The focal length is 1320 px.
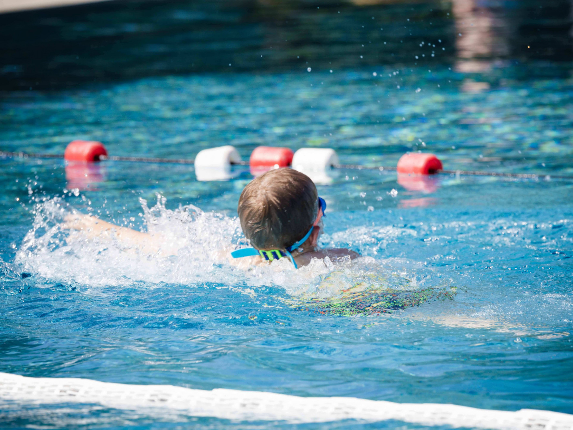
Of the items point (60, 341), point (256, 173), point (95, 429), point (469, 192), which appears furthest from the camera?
point (256, 173)

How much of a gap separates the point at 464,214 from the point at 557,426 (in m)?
5.52

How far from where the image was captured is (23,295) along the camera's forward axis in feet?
21.0

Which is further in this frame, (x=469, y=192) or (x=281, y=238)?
(x=469, y=192)

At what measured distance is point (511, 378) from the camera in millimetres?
4410

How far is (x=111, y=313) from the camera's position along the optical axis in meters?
5.85

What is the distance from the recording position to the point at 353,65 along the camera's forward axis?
78.8 ft

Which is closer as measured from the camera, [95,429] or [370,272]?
[95,429]

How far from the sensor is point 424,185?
1127 cm

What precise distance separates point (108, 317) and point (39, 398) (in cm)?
140

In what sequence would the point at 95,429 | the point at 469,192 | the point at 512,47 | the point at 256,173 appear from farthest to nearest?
the point at 512,47, the point at 256,173, the point at 469,192, the point at 95,429

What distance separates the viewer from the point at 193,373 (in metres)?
4.68

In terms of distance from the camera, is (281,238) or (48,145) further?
(48,145)

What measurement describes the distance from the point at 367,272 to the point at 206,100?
14675mm

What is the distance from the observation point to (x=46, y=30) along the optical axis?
36103 millimetres

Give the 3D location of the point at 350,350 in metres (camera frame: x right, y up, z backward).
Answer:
(0.24, -0.51, -4.93)

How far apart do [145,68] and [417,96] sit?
8686 mm

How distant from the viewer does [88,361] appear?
16.2ft

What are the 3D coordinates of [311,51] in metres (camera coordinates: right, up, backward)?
(0.52, 3.33, -26.98)

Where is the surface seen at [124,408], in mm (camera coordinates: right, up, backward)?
(-520, -624, -4252)

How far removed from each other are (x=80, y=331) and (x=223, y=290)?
0.94 metres

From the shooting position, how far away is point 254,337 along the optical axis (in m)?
5.27

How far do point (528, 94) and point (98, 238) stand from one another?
39.6 ft
